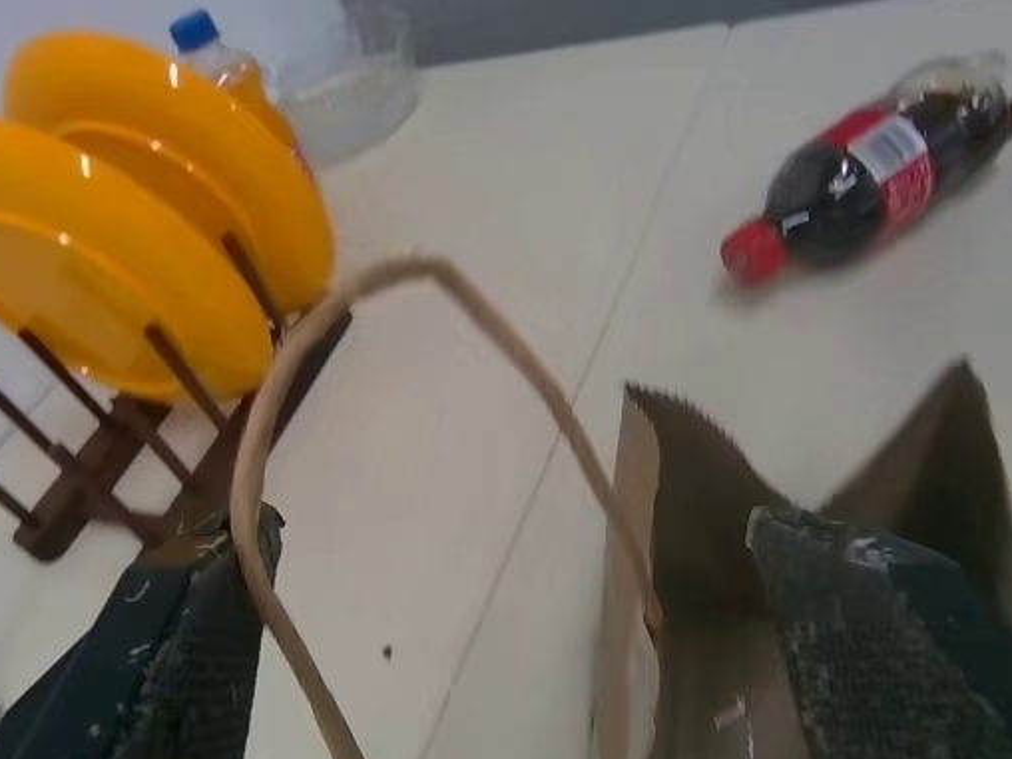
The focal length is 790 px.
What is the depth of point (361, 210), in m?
0.567
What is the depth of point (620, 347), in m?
0.391
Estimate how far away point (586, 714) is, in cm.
27.9
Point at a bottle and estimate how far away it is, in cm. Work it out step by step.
Location: (873, 172)
Opposite edges: (731, 272), (1001, 84)
Span in the image = √((1001 − 731)² + (272 − 84)²) = 329 px
True span ≈ 15.7 cm
Depth = focal length × true span / span in the image = 790 × 15.7 / 329 = 37.7 cm
